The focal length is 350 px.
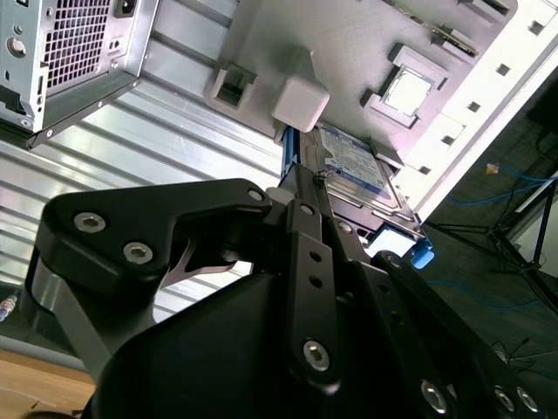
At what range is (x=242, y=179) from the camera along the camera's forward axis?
11.9 cm

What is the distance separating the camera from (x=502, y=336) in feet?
5.539

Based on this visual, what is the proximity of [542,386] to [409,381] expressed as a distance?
2.511 meters

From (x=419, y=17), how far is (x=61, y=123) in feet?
0.961

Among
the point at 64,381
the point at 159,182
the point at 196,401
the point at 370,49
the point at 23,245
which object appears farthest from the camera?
the point at 64,381

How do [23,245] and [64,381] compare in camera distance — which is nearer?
[23,245]

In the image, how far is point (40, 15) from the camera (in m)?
0.160

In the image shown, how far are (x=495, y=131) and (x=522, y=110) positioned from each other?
40.01 inches

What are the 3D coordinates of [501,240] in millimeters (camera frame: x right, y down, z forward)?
(799, 117, 1220)

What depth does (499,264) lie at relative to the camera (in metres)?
1.437

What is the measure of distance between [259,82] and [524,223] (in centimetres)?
130.7

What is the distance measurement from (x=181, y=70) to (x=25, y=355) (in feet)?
2.790

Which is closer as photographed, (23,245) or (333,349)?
(333,349)

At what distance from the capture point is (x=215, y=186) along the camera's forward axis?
0.108 m

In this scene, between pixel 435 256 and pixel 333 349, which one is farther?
pixel 435 256

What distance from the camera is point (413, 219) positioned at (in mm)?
253

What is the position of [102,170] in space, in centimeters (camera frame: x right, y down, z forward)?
(-20.3, -4.3, 39.7)

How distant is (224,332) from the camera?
0.068 m

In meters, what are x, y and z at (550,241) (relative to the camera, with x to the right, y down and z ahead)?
(1.015, 0.126, 1.270)

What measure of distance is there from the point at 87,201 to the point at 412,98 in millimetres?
314

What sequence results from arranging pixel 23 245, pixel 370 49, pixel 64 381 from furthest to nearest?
pixel 64 381 > pixel 23 245 > pixel 370 49

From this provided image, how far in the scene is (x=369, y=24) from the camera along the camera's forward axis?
30.2 cm

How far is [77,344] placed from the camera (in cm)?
7.2
